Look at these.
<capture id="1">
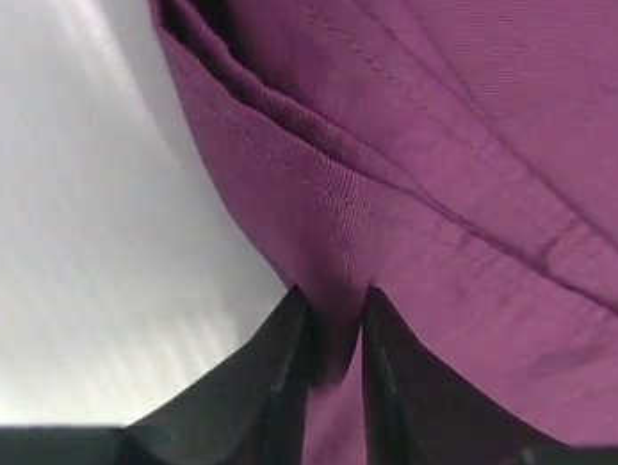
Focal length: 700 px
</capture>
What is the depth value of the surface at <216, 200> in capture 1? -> approx. 13.6 centimeters
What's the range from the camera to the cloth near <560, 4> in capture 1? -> approx. 14.3 centimeters
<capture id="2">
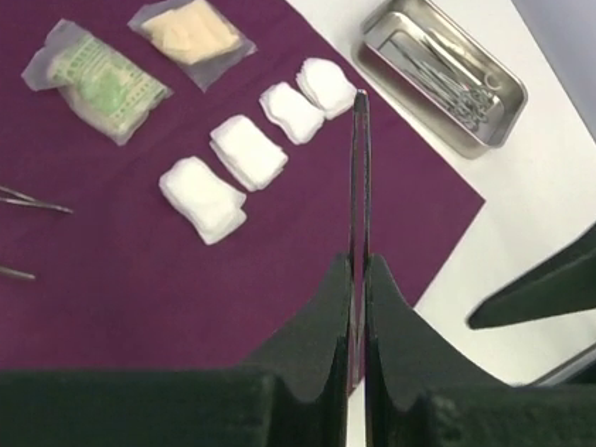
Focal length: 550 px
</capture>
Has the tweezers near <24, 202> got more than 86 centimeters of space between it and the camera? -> nope
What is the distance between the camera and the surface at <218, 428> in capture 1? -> approx. 7.6 centimeters
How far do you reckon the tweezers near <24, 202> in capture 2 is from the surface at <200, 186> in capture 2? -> approx. 14.7 centimeters
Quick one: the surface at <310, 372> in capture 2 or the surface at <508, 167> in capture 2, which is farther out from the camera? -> the surface at <508, 167> in capture 2
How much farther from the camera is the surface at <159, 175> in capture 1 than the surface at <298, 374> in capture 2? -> 5.6 centimeters
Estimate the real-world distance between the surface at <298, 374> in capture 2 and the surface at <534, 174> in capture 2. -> approx. 75.7 centimeters
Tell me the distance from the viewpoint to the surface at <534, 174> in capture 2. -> approx. 74.6 centimeters
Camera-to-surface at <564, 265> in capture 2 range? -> approx. 16.9 centimeters
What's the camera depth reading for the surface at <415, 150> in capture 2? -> approx. 67.7 centimeters
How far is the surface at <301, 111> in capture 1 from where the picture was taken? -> approx. 13.2 centimeters
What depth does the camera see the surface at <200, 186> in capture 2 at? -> approx. 54.0 centimeters
